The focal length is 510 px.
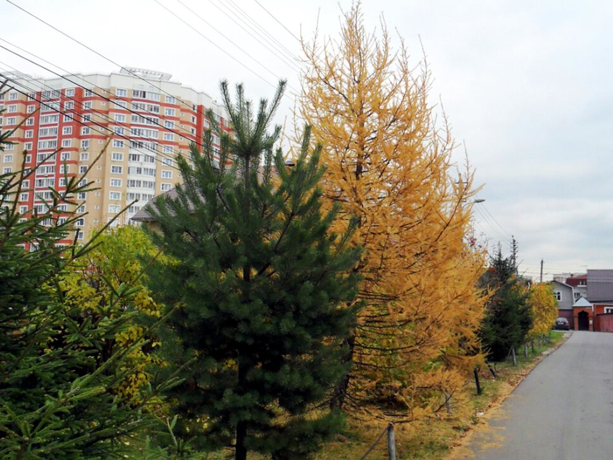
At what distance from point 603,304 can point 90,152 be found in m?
68.0

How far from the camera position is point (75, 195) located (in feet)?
8.90

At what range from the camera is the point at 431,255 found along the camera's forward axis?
24.3 ft

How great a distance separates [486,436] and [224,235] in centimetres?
764

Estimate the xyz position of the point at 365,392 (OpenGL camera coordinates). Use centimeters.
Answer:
(92, -254, -800)

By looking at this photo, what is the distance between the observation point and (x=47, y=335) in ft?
9.86

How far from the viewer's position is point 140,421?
254cm

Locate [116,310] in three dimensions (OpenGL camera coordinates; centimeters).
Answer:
(-103, -44, -278)

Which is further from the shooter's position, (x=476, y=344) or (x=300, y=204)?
(x=476, y=344)

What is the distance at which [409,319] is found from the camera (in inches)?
292

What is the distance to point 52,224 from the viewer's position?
2.85 meters

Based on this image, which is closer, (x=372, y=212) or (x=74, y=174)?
(x=74, y=174)

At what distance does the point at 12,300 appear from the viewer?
2646mm

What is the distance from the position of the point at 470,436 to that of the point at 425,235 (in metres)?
5.24

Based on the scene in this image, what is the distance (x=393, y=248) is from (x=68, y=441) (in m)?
5.51

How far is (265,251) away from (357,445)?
4866mm

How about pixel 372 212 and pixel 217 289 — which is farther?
pixel 372 212

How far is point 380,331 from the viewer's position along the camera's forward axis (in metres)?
8.06

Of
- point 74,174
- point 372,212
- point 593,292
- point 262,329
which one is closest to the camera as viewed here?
point 74,174

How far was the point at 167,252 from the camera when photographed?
19.6 ft

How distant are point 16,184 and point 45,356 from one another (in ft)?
2.98

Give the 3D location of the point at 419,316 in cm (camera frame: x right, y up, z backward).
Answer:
(161, -122, -728)

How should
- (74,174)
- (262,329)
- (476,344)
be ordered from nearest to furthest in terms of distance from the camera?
(74,174) → (262,329) → (476,344)
